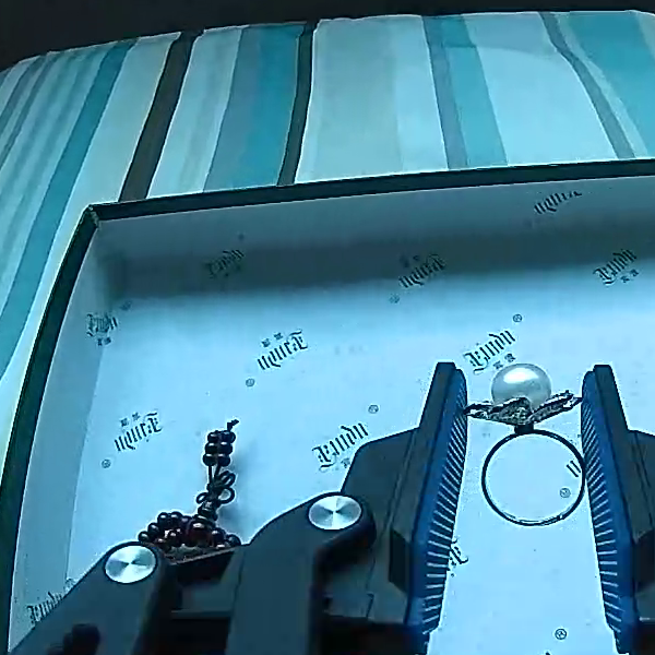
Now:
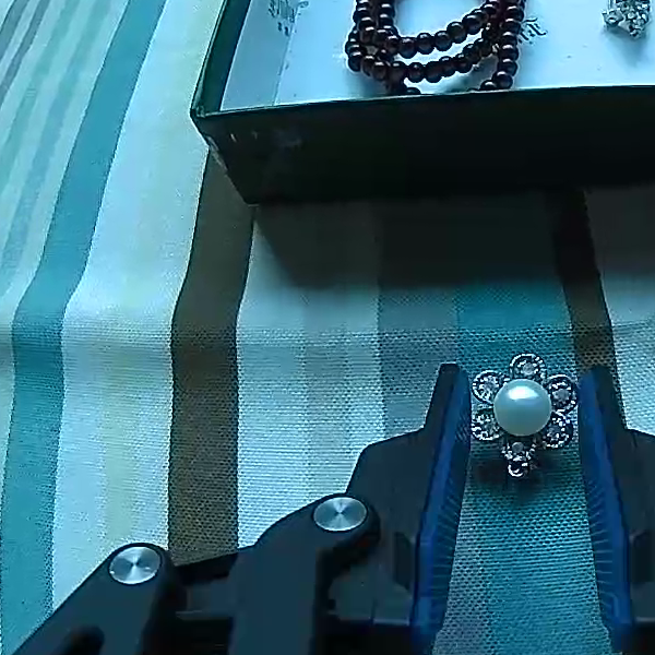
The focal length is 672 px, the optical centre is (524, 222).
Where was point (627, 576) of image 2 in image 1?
on the gripper
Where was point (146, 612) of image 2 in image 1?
on the gripper
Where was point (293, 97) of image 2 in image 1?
out of view
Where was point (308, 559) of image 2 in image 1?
on the gripper
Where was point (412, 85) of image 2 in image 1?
out of view
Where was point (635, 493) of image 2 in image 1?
on the gripper
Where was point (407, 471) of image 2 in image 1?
on the gripper
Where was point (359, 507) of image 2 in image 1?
on the gripper
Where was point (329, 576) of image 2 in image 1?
on the gripper
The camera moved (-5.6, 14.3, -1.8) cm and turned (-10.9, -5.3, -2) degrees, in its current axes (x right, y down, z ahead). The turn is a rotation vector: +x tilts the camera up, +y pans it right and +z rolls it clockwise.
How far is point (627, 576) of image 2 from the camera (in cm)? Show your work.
Same point in image 1: it moves with the camera, so can't triangulate
Depth ~ 7.0 cm
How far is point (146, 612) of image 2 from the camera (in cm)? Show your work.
Same point in image 1: it moves with the camera, so can't triangulate
Depth ~ 5.5 cm
